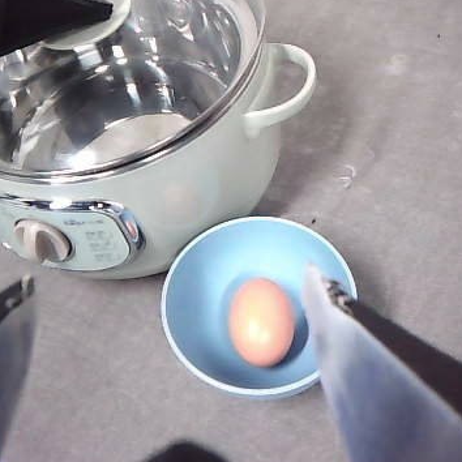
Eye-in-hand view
From the image, the width of the egg @ (262, 321) is estimated at 4 cm.
Measured in 3D, the distance from the plate @ (199, 278) to the egg @ (262, 321) is 5 cm.
From where the picture was taken, the egg @ (262, 321) is about 37 cm away.
